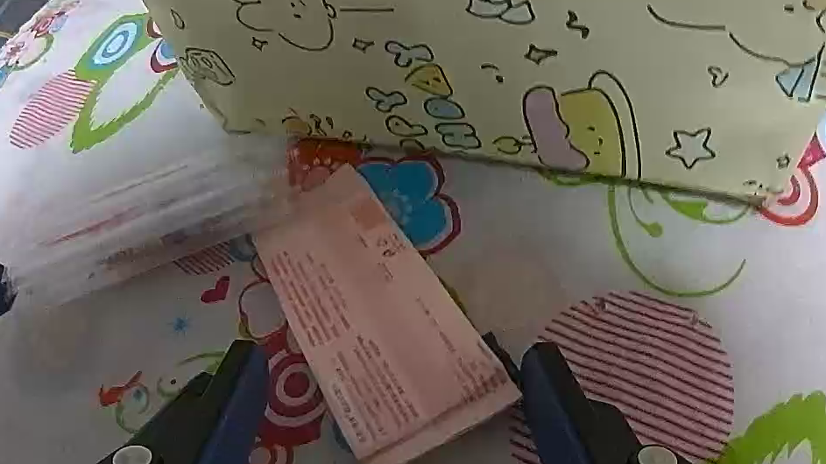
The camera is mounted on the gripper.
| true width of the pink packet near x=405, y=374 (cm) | 3.8 |
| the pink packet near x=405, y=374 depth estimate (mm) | 120 |
